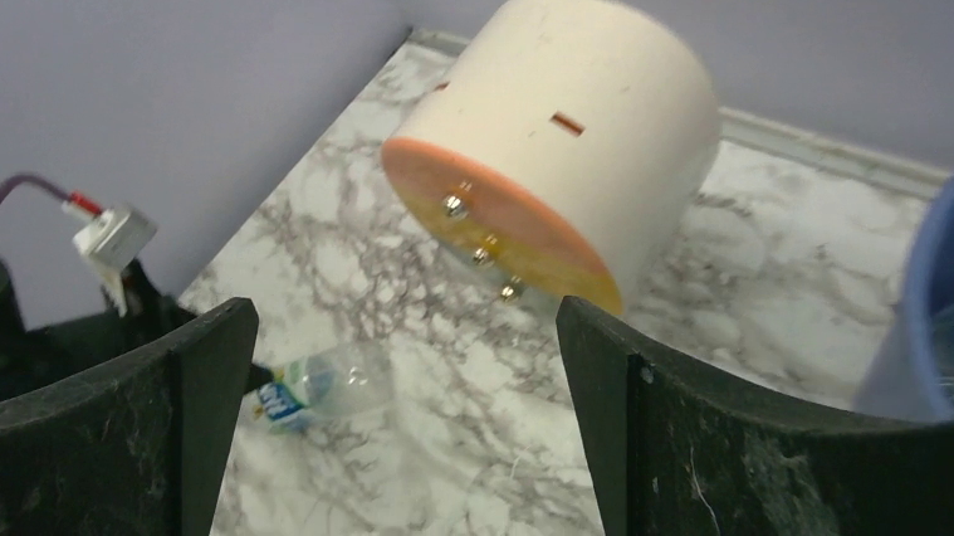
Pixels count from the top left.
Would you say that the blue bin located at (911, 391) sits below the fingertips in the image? yes
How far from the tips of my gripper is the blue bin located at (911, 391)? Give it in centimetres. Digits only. 20.4
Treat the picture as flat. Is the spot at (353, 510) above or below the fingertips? below
